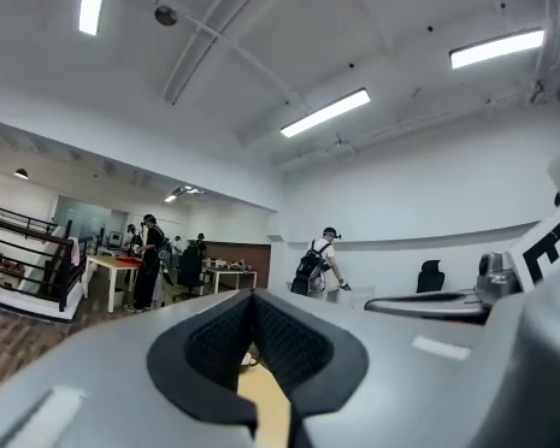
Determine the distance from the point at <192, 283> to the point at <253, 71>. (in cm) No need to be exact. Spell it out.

Four hundred twenty-three centimetres

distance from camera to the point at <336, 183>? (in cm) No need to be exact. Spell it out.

Three hundred sixty-one centimetres

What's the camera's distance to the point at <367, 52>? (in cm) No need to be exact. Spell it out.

One hundred sixty-three centimetres

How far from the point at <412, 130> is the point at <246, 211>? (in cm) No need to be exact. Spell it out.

Four hundred sixty-three centimetres

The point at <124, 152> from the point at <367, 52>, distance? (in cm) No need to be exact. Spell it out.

Three hundred fifty-five centimetres

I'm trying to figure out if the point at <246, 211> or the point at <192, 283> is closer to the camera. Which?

The point at <192, 283>

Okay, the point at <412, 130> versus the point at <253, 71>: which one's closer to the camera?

The point at <253, 71>

